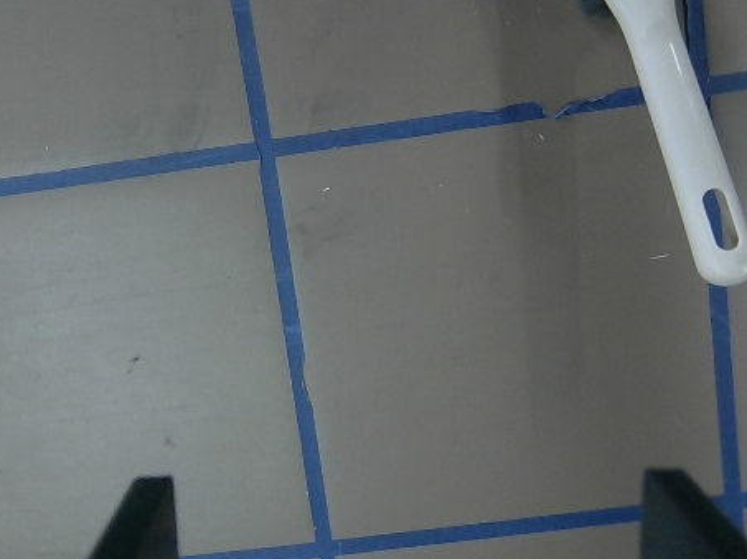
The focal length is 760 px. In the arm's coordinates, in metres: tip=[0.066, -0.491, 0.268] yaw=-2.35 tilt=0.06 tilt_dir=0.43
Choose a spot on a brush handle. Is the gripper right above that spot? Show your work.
Brush handle: at (698, 170)
Spot straight below the gripper: (396, 280)
Gap right in the picture ≈ 0.133 m
Gap up in the picture ≈ 0.061 m
Picture right, in the arm's axes = (cos(yaw), sin(yaw)) = (cos(-2.35), sin(-2.35)) = (-0.703, -0.711)
Picture up, in the arm's axes = (-sin(yaw), cos(yaw)) = (0.711, -0.703)
Move = gap right × picture right + gap up × picture up = 0.133 × (-0.703, -0.711) + 0.061 × (0.711, -0.703) = (-0.050, -0.137) m
Goal = tip + move = (0.066, -0.491) + (-0.050, -0.137) = (0.016, -0.628) m
Length of the move = √((-0.050)² + (-0.137)²) = 0.146 m
Lined up (within 0.02 m)? 0.146 ≥ 0.02, so no
